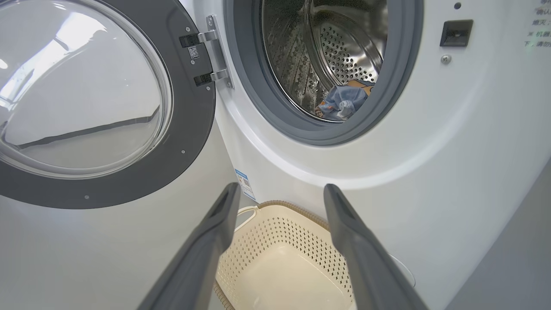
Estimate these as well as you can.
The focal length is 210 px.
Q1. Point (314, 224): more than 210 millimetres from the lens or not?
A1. Yes

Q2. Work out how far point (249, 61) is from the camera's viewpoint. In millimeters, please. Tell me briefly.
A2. The distance from the camera to point (249, 61) is 421 millimetres.

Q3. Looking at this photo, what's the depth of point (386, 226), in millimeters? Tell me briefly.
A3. The camera is separated from point (386, 226) by 319 millimetres.

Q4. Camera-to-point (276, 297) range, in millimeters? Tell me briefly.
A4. Point (276, 297) is at a depth of 450 millimetres.

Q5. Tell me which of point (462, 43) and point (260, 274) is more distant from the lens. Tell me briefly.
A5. Comparing how far point (462, 43) and point (260, 274) are from the camera, the farther is point (260, 274).

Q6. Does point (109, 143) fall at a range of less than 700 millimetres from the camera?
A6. Yes

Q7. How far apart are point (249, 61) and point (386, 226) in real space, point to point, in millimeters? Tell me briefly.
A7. The Euclidean distance from point (249, 61) to point (386, 226) measures 386 millimetres.

